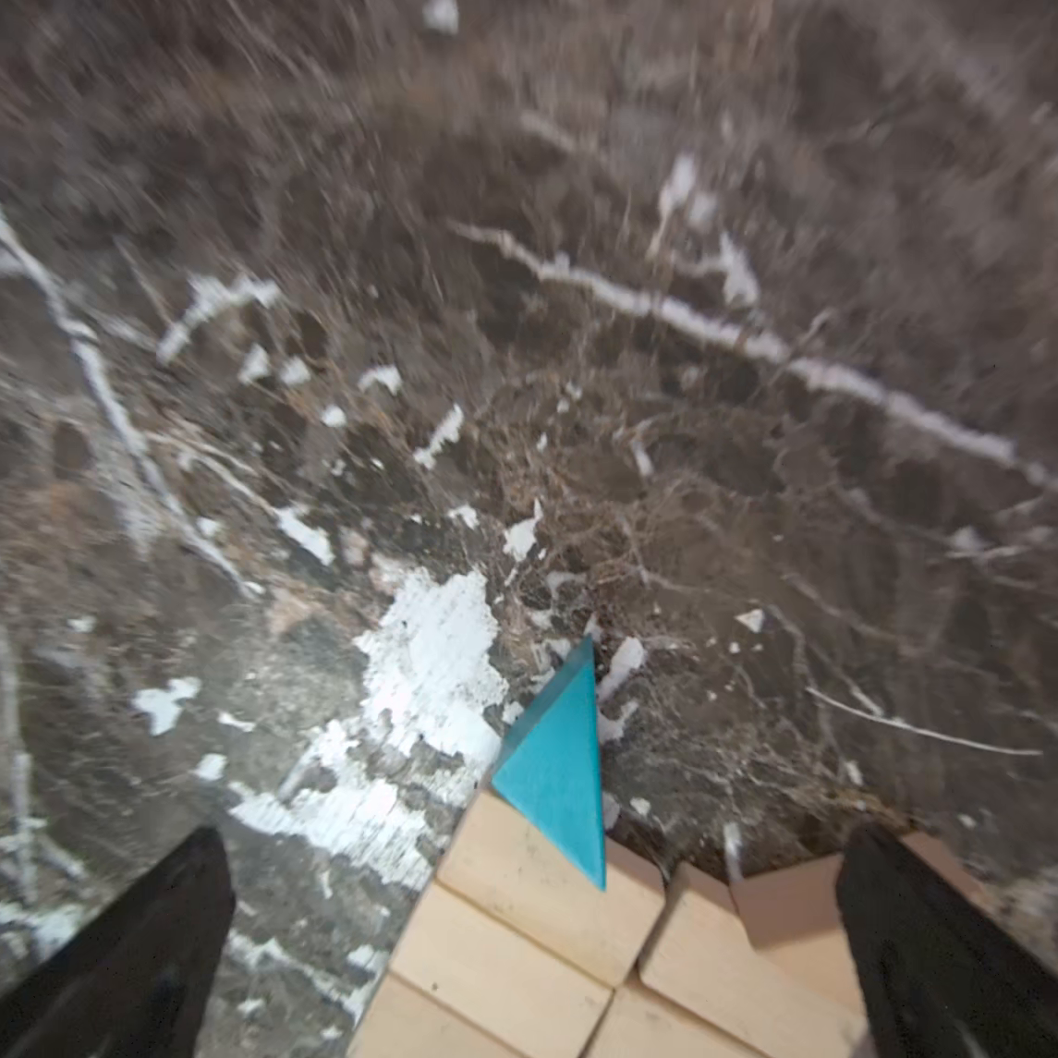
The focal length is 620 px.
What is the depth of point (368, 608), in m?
0.19
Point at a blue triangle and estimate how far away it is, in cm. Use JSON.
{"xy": [550, 764], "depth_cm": 16.2}
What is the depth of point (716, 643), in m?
0.18
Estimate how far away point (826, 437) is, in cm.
18.0
